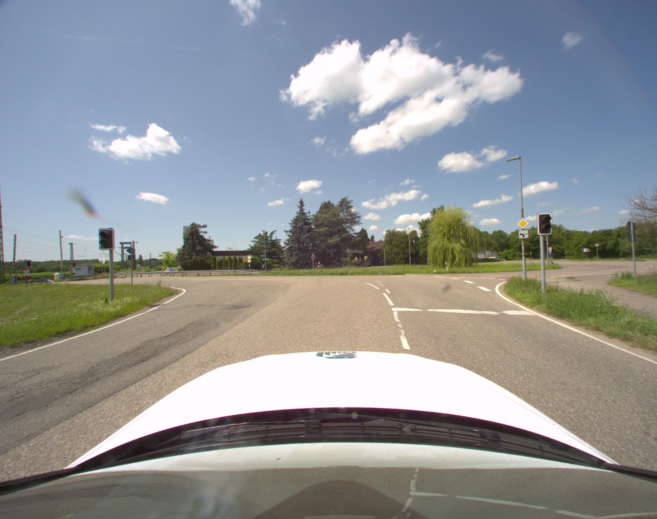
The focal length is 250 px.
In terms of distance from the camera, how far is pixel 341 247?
56.0m

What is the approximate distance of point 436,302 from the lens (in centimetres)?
825

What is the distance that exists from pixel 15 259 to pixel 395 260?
5786cm

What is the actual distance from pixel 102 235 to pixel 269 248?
59.2 metres

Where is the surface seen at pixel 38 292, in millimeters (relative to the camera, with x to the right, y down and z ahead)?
(-23401, 2660, 19516)

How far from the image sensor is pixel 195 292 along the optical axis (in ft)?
44.3

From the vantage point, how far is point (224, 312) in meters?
7.47

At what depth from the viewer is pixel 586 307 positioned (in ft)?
18.3

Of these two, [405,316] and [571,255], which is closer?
[405,316]

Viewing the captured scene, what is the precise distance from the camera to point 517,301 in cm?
809

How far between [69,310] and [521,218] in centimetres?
1959

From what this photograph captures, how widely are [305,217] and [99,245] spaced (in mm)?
41969

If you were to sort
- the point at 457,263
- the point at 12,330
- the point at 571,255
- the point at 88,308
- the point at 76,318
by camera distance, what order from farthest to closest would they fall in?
the point at 571,255 > the point at 457,263 > the point at 88,308 > the point at 76,318 > the point at 12,330

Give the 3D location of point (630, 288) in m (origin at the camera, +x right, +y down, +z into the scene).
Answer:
(12.43, 1.25, 10.28)

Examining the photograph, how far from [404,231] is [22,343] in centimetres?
5924

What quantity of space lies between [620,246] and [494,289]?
70155 mm

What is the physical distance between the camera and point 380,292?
11.0 m

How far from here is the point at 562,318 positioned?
19.2ft

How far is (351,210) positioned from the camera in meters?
60.6

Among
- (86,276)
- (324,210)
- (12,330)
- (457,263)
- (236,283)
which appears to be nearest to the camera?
(12,330)

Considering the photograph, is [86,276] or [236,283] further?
[86,276]

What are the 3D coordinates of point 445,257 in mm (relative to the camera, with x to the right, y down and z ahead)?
(16051, -47, 35014)

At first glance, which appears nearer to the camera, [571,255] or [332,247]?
[332,247]
